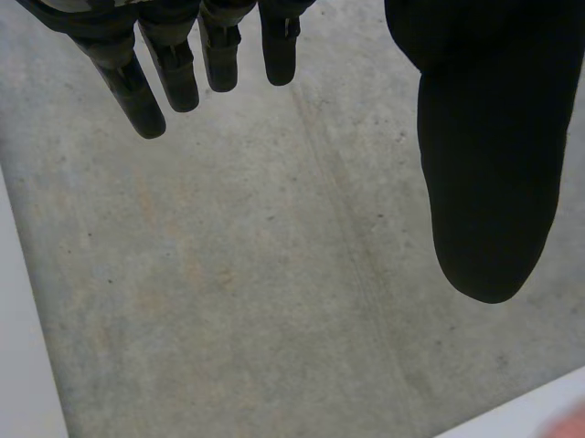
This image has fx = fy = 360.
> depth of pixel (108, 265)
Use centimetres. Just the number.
63.8
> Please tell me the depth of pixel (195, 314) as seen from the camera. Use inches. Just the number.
25.4
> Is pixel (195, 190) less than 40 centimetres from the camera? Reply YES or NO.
NO.
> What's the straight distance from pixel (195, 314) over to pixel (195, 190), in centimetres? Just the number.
22.9
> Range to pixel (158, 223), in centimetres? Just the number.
66.0
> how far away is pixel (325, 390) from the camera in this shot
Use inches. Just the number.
25.8
